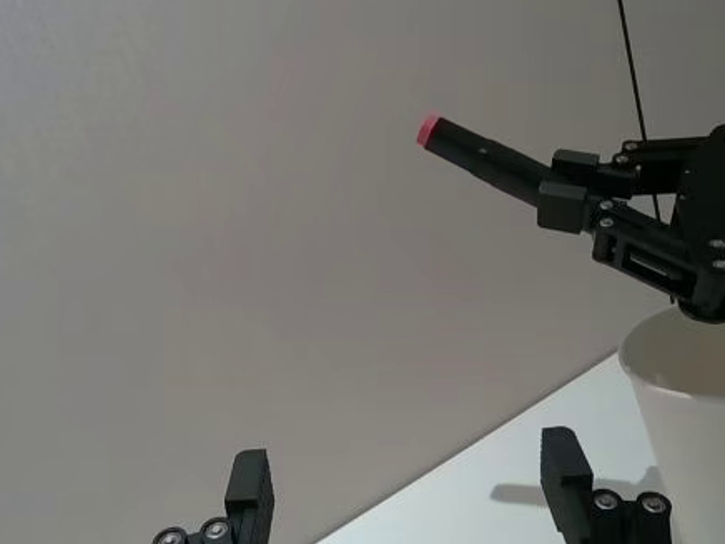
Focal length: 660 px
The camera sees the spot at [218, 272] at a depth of 35.4 cm.
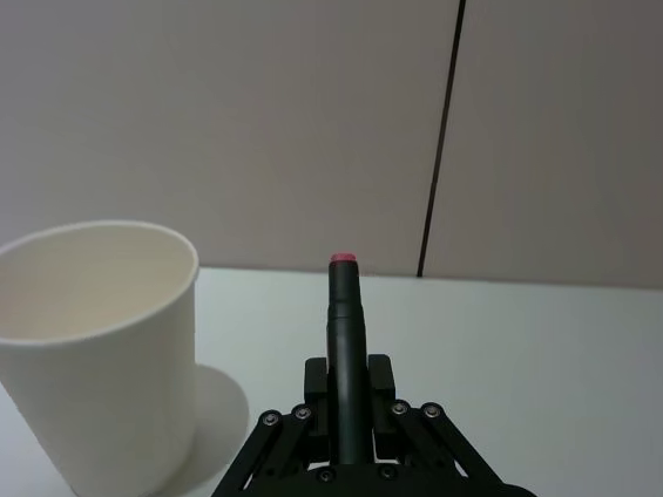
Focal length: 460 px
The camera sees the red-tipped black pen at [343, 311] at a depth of 17.4 cm.
